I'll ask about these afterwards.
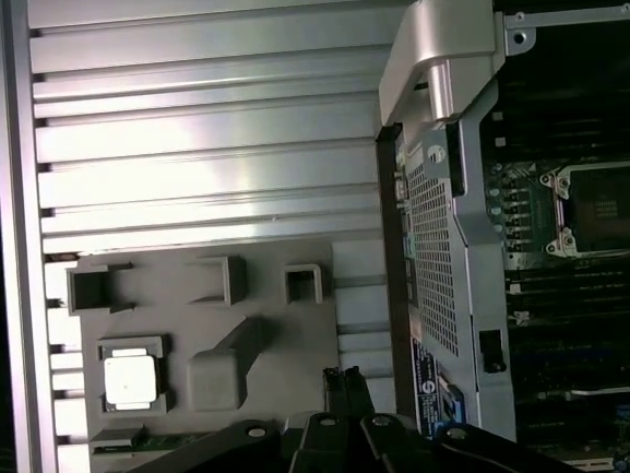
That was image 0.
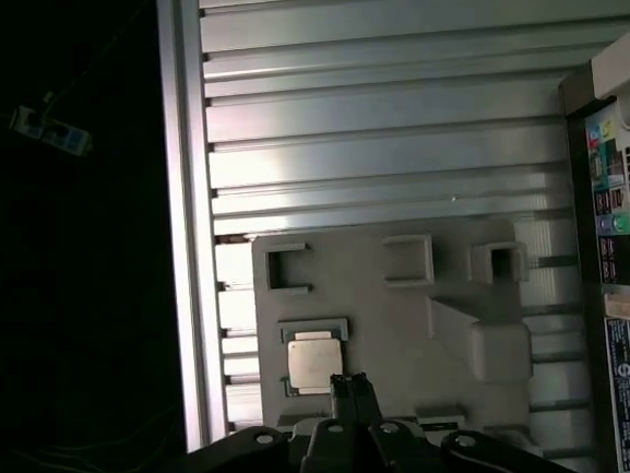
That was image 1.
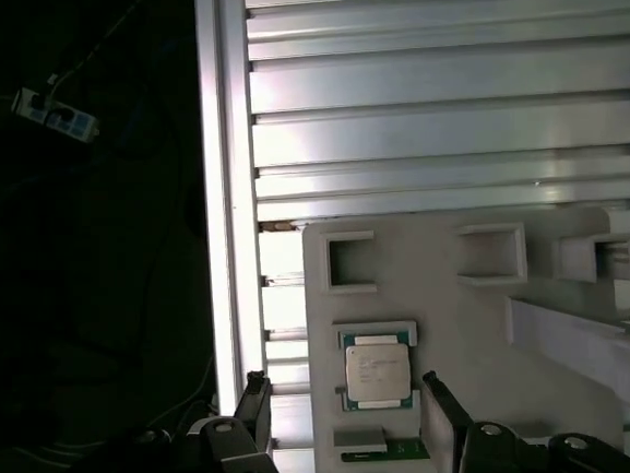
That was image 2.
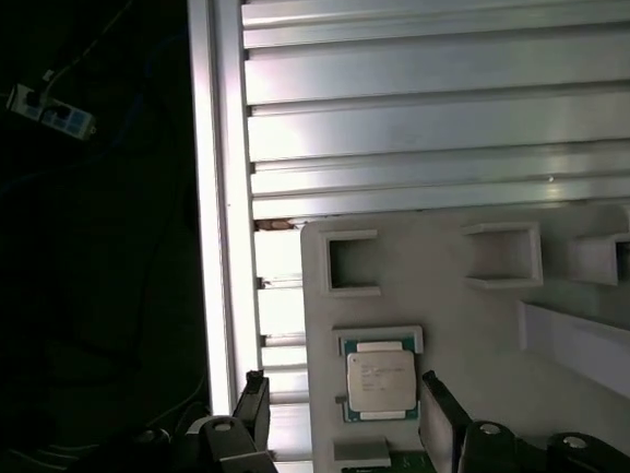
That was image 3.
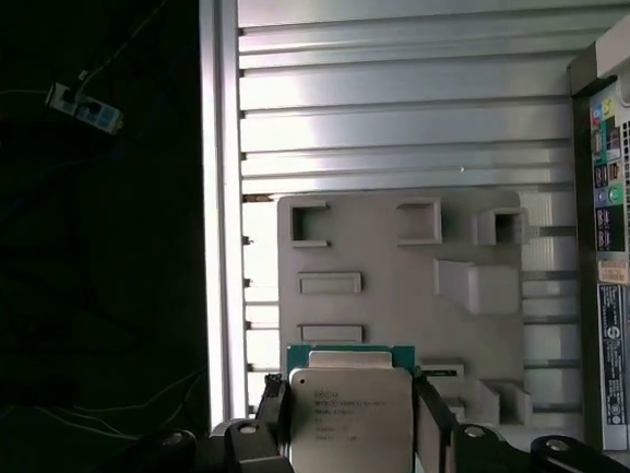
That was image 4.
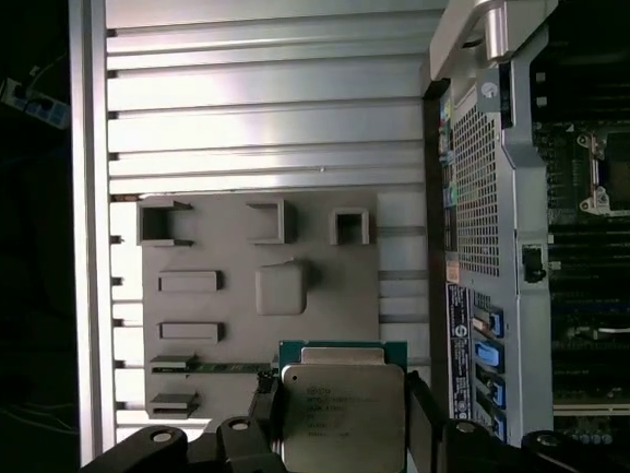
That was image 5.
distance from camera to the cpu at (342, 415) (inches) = 5.8
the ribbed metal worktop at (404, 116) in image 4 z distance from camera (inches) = 15.7
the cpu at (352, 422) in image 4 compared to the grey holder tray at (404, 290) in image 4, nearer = cpu
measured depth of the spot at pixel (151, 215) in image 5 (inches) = 15.0
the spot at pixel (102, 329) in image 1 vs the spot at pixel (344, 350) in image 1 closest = spot at pixel (344, 350) in image 1
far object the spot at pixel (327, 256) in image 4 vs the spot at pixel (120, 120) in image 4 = spot at pixel (120, 120) in image 4
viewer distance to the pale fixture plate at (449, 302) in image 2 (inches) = 12.0
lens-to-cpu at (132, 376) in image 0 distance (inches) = 13.8
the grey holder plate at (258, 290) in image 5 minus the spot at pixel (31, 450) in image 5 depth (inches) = -40.1
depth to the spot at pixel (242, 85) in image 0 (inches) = 14.8
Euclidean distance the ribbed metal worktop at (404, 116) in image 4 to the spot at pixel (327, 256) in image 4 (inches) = 5.8
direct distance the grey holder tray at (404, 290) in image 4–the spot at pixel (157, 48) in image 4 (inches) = 47.1
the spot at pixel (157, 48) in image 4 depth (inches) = 50.0
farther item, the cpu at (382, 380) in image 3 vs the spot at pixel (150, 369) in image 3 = spot at pixel (150, 369) in image 3
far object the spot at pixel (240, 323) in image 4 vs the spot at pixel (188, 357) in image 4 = spot at pixel (188, 357) in image 4
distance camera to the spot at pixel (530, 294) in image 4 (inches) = 15.2
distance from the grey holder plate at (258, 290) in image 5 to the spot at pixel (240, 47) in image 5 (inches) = 10.2
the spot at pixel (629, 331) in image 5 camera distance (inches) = 13.6
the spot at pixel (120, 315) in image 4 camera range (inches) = 49.7
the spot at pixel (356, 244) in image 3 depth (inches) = 11.5
